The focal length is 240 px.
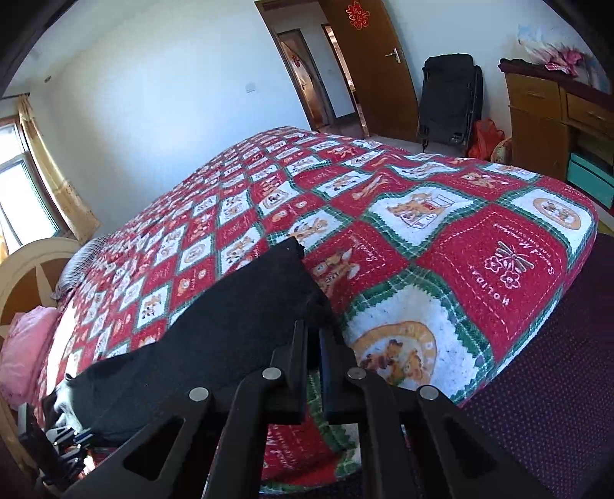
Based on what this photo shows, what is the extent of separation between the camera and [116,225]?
1980mm

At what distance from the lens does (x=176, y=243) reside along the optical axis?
1.677 ft

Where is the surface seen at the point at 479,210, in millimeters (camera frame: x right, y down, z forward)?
(130, -42, 144)

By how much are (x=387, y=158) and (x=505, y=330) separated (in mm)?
340

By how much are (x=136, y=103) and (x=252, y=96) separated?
1.227m

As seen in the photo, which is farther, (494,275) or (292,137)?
(292,137)

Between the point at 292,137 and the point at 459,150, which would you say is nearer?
the point at 292,137

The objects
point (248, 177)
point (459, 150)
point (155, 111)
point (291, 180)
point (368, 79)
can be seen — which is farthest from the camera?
point (368, 79)

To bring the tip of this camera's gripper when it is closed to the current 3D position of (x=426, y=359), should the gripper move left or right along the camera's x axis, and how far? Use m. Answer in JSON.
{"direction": "right", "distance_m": 0.053}

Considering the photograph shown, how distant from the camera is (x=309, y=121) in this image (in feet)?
7.313

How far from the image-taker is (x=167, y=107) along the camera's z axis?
1.620 metres

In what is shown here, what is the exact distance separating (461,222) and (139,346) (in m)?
0.424

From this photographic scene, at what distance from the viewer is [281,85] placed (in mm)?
1905

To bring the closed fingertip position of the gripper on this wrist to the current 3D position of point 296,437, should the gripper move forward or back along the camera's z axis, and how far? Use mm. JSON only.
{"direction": "back", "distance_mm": 31}

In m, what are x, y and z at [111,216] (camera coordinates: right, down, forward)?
(-2.210, -0.540, 1.910)

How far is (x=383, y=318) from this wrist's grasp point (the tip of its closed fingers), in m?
0.041

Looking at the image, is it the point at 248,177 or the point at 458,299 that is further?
the point at 248,177

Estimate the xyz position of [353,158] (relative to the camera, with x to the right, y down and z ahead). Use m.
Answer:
(0.094, -0.226, 0.463)

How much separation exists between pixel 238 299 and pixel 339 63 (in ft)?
15.300

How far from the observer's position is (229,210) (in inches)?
20.40

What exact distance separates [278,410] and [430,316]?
83mm

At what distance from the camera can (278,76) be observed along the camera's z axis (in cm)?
183.4

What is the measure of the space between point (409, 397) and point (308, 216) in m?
0.264

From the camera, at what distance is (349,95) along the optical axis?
3453 millimetres

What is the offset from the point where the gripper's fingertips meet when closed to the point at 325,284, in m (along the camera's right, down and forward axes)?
(0.011, -0.022, 0.047)

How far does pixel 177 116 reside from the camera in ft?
5.644

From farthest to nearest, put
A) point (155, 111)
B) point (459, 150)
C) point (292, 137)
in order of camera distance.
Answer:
point (155, 111) → point (459, 150) → point (292, 137)
